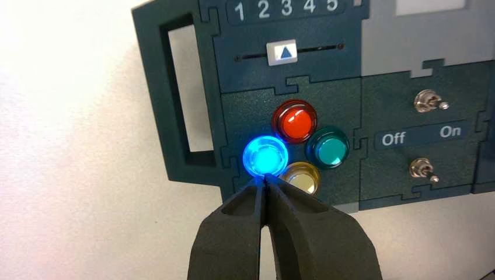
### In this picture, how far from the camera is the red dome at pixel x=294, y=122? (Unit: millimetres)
171 millimetres.

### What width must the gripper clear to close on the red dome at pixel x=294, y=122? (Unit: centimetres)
3.0 centimetres.

